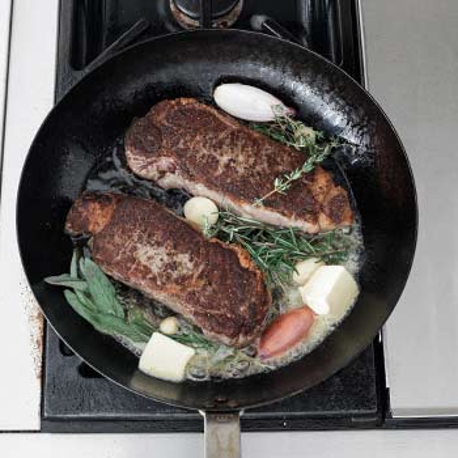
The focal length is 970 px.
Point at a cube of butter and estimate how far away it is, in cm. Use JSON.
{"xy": [330, 291], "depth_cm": 73.7}
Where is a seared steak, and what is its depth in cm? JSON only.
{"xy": [232, 166], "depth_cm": 75.1}
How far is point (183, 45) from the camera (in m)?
0.769
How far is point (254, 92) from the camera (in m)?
0.771
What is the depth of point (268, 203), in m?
0.744
